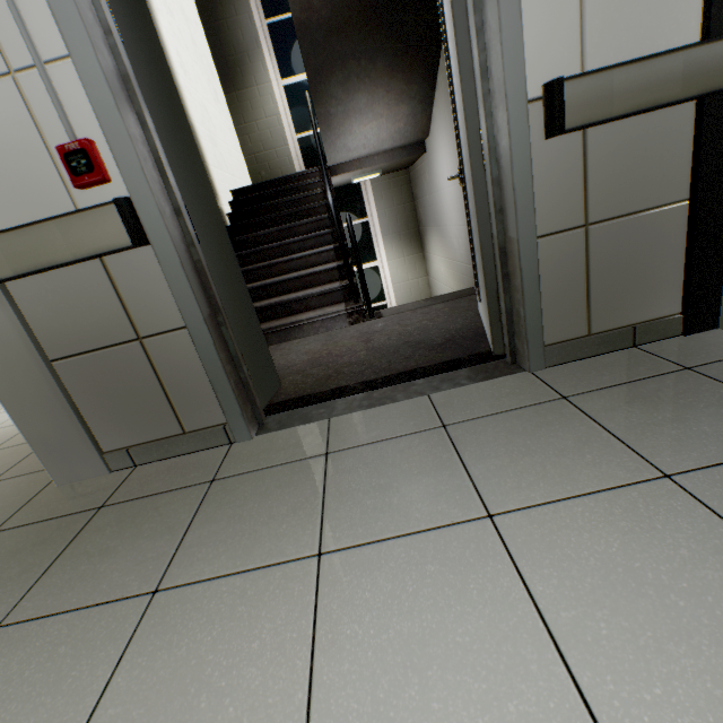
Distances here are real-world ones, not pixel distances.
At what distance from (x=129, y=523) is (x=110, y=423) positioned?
576mm

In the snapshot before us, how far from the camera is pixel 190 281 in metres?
1.53

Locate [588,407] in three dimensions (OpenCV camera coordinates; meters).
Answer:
(0.86, 0.17, 1.38)

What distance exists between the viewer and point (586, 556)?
33.7 inches

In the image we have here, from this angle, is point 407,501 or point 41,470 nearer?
point 407,501

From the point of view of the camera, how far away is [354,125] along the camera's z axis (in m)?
4.68

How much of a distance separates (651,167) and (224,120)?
260 inches

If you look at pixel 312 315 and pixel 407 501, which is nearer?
pixel 407 501

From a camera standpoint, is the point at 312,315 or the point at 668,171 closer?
the point at 668,171

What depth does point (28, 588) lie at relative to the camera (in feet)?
3.95

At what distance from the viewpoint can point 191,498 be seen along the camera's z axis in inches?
57.1

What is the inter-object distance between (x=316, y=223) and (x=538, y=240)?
3.40m

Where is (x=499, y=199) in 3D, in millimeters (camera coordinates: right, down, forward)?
(607, -711, 1586)

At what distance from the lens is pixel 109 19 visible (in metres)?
1.32

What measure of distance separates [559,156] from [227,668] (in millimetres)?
1966

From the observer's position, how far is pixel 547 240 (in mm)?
1551

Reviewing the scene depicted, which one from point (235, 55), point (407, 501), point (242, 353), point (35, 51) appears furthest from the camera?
point (235, 55)

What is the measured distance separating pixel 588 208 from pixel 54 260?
218cm

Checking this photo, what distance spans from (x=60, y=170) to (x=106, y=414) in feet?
3.43

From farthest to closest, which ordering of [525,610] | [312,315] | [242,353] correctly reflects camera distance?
[312,315], [242,353], [525,610]

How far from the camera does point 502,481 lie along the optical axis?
1.13 metres

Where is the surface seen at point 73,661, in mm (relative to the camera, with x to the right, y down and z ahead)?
(-734, 765, 922)

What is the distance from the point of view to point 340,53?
12.3ft
